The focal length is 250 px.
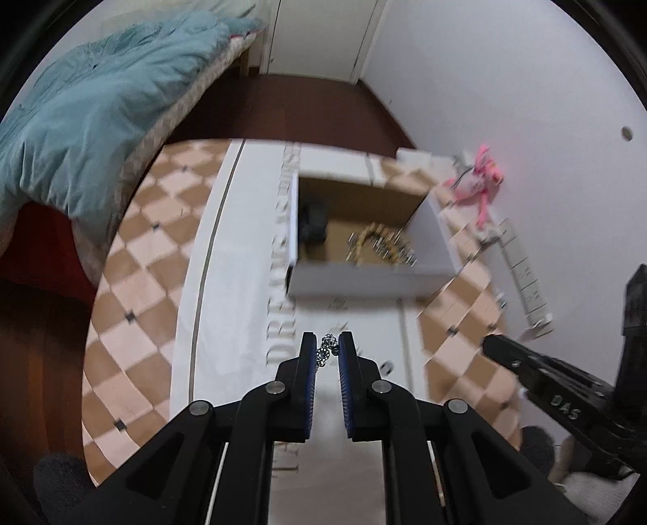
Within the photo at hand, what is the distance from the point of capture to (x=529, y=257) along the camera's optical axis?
24.99 inches

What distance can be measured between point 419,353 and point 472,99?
3.693 ft

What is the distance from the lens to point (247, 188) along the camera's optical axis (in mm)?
321

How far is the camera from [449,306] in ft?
0.988

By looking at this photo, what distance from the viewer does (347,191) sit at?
0.284m

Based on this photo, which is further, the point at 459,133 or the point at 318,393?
the point at 459,133

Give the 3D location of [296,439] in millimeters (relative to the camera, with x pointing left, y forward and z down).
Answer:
(8, 60, 48)

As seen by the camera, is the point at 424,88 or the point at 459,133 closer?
the point at 459,133

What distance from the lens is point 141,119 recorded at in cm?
29.9

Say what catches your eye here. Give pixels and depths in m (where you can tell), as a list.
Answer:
- small black ring (386, 366)
- silver chain bracelet (326, 352)
- checkered tablecloth (138, 259): 0.235 m
- open white cardboard box (364, 279): 0.233 m
- beaded bracelet (378, 242)

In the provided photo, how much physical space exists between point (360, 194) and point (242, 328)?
0.204 meters

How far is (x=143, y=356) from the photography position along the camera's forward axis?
19.1 centimetres

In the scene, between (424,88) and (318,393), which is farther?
(424,88)

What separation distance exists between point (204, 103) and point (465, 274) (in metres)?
1.752

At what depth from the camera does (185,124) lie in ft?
3.484

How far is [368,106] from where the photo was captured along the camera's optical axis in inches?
63.53

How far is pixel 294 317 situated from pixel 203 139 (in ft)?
3.982

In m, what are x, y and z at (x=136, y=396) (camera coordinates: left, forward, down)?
(0.186, 0.169, 0.120)
